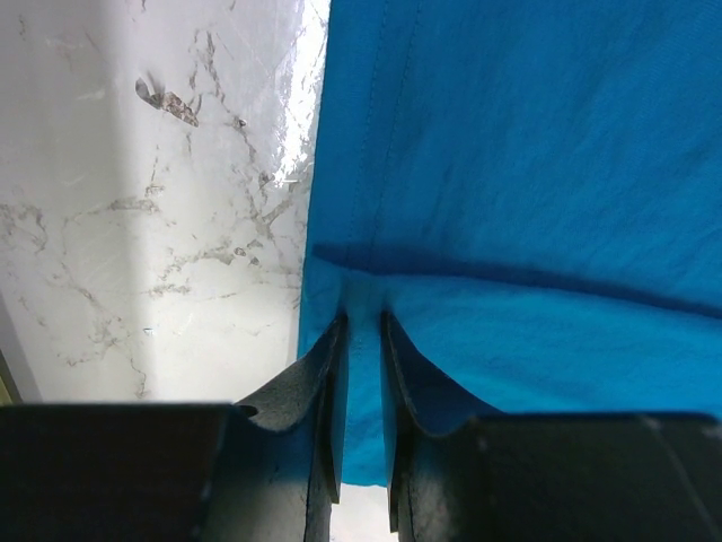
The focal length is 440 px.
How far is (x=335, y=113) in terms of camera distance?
0.109m

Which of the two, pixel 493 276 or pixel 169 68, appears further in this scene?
pixel 493 276

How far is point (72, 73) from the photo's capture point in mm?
112

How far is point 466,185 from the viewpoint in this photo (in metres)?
0.117

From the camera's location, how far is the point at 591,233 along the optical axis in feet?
0.402

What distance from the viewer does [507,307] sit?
0.462 feet

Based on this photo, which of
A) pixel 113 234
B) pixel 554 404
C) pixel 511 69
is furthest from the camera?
pixel 554 404

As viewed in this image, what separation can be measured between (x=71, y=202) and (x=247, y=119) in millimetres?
68

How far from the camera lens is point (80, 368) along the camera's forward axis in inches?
7.59

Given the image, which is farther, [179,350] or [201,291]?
[179,350]

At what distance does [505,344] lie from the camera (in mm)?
152

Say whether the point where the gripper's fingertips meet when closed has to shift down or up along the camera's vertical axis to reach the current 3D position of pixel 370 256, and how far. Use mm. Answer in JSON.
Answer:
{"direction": "up", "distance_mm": 23}

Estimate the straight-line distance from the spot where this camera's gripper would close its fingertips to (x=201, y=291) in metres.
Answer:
0.058

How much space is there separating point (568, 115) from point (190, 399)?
0.596 feet

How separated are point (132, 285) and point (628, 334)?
0.170 metres

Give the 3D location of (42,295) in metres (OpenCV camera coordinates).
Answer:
(-0.123, 0.009, 0.166)

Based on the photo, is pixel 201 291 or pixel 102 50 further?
pixel 201 291

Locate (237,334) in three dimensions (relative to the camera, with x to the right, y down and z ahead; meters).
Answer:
(-0.049, 0.023, 0.166)

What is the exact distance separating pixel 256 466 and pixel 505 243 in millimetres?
101

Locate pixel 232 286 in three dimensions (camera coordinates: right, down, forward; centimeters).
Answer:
(-4.6, 0.5, 15.1)

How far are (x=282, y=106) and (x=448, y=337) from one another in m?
0.090

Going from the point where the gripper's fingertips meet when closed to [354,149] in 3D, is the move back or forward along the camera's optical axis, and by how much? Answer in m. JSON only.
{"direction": "back", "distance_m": 0.035}

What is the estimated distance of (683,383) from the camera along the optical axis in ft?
0.501

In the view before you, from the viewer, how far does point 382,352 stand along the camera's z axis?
14.0 centimetres

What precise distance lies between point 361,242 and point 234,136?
45 mm

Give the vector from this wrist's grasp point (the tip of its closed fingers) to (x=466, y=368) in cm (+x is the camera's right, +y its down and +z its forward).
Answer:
(3.7, 1.6, 0.9)

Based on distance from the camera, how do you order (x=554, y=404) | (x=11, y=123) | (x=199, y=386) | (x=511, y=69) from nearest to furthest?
(x=511, y=69) → (x=11, y=123) → (x=554, y=404) → (x=199, y=386)
